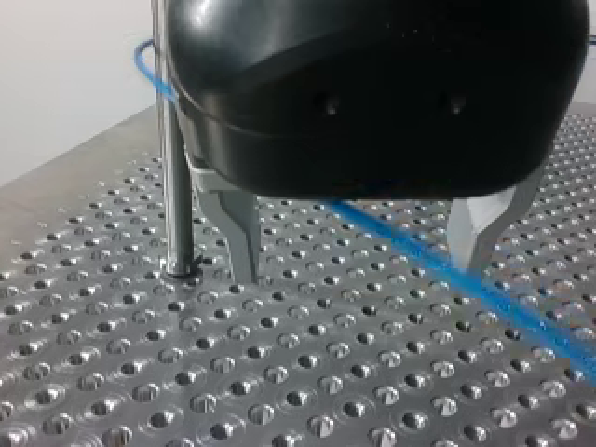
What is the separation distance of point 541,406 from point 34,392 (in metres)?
0.174

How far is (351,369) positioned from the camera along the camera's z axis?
209 mm

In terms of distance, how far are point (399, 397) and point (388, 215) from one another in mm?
155

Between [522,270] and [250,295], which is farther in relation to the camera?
[522,270]

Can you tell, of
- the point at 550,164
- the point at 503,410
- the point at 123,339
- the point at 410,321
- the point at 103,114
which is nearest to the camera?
the point at 503,410

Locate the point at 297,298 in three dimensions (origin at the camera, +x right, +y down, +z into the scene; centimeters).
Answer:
(0.0, 3.3, 24.9)

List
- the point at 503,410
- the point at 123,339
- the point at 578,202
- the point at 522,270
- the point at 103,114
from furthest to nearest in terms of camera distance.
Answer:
the point at 103,114, the point at 578,202, the point at 522,270, the point at 123,339, the point at 503,410

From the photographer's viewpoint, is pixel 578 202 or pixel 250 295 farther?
pixel 578 202

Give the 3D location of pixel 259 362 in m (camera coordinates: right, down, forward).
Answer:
(-0.014, 0.052, 0.210)

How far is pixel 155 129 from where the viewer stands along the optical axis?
456mm

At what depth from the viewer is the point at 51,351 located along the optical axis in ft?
0.688

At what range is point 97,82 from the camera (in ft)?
4.086

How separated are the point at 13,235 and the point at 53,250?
2.5cm

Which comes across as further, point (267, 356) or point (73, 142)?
point (73, 142)

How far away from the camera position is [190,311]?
236 millimetres

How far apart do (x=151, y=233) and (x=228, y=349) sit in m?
0.105

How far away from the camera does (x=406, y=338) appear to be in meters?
0.228

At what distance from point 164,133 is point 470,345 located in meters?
0.152

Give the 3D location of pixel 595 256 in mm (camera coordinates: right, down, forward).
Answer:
(161, 18, 304)

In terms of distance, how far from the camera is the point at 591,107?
24.69 inches

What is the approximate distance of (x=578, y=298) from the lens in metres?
0.262

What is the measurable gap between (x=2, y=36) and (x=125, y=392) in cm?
127.8

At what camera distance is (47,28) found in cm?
121.3
